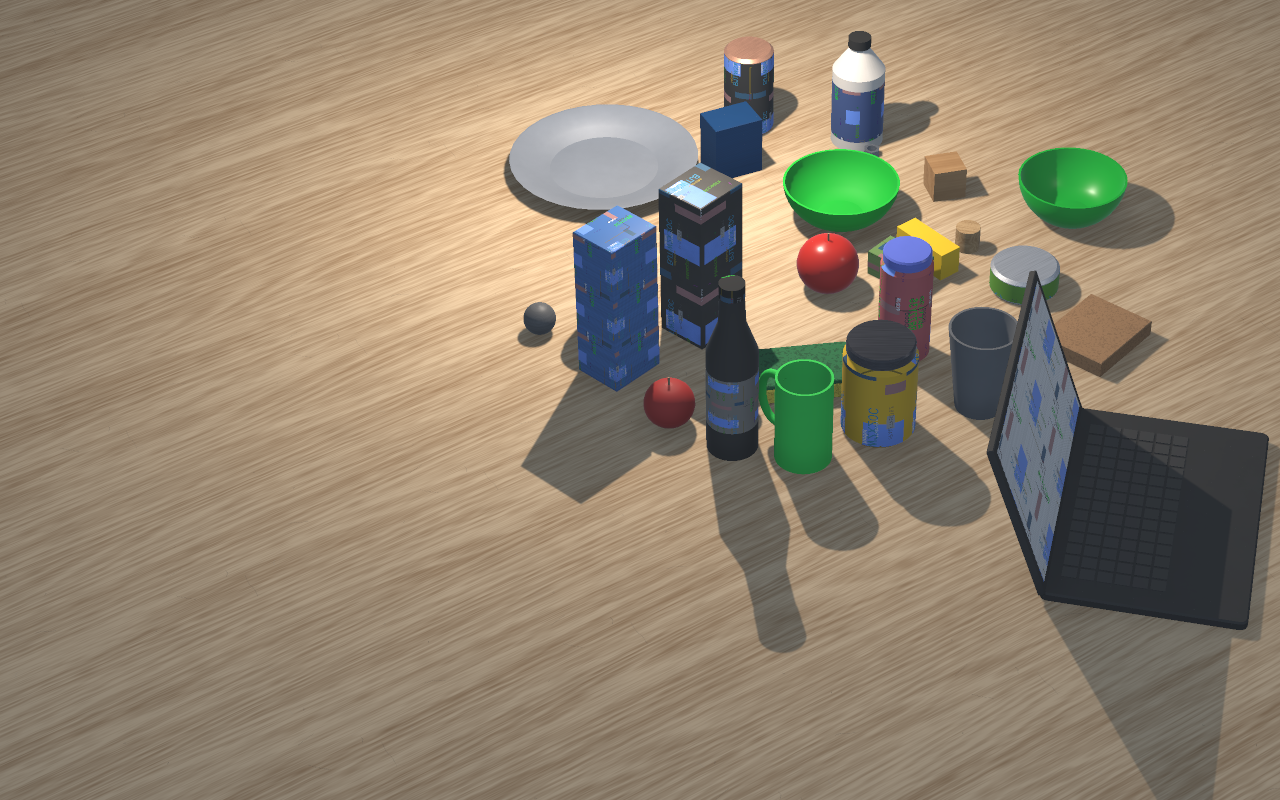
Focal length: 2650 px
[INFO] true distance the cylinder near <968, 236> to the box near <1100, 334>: 0.8 feet
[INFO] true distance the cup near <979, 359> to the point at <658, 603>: 1.6 feet
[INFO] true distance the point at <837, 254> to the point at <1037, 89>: 1.8 feet
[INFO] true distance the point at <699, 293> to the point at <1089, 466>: 1.7 feet
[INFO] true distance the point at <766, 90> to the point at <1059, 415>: 2.5 feet
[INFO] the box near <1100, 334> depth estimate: 10.4 feet
